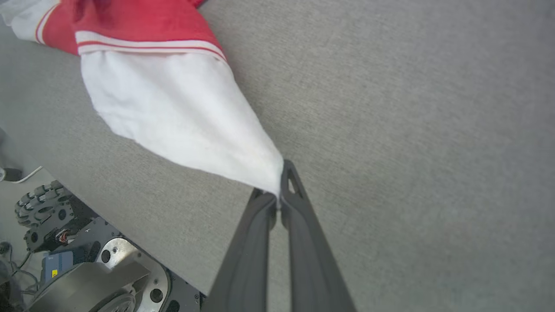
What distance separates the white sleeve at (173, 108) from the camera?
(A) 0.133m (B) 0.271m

A

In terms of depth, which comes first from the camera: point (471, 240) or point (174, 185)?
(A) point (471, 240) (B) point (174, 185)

A

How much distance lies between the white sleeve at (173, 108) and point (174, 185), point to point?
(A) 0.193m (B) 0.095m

B

